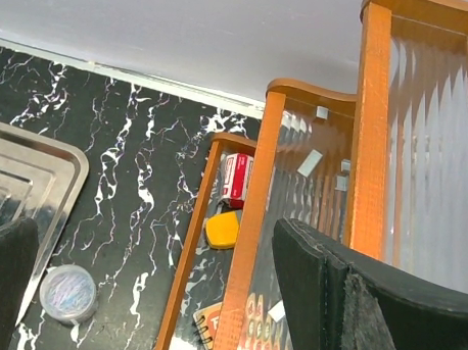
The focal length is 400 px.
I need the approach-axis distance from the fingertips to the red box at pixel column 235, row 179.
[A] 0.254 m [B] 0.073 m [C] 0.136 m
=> [A]
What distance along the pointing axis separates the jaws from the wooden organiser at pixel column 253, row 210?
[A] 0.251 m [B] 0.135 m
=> [B]
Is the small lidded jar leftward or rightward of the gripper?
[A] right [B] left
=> [B]
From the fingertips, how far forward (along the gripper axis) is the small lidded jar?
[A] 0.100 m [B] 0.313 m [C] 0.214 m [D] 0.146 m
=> [A]
